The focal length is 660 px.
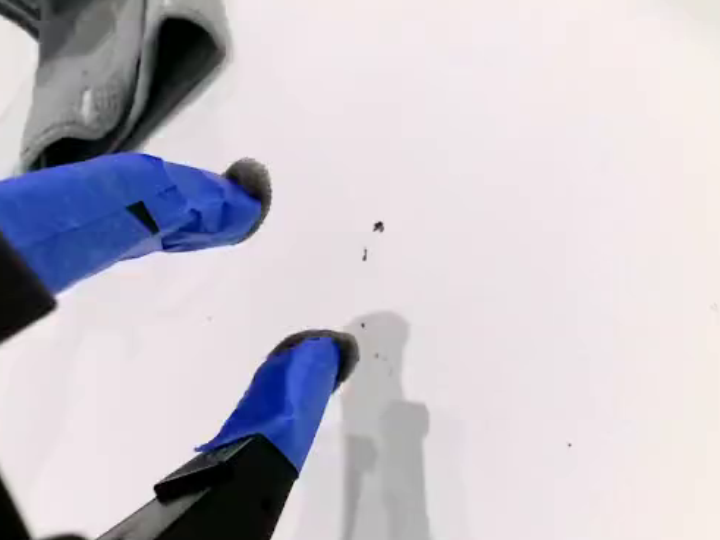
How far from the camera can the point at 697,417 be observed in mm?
123

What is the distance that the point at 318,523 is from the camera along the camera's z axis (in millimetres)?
170

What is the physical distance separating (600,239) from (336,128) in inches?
4.00

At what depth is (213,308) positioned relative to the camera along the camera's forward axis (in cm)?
22.7

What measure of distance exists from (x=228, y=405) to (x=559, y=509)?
0.11 meters

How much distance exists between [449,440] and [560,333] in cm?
3.6

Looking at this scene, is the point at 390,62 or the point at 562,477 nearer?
the point at 562,477

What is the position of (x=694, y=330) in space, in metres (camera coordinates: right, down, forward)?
(0.065, 0.012, 0.128)

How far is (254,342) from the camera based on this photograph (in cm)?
20.9

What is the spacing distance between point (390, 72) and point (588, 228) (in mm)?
90

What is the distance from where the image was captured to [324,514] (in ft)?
0.56

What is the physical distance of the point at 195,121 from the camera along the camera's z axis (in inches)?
10.84

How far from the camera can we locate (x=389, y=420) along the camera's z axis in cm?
16.7

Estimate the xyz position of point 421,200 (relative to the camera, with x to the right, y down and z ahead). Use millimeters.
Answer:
(17, -20, 185)

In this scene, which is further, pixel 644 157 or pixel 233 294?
pixel 233 294

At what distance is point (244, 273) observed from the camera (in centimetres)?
22.3

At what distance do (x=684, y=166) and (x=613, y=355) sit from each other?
0.04m

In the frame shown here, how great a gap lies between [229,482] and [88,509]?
166 mm

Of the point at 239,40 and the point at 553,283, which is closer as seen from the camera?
the point at 553,283

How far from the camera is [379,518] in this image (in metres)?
0.16

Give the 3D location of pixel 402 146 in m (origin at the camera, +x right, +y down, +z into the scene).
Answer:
(0.013, -0.037, 0.196)

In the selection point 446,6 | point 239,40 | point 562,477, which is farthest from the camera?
point 239,40

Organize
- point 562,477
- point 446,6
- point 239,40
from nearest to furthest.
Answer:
point 562,477
point 446,6
point 239,40
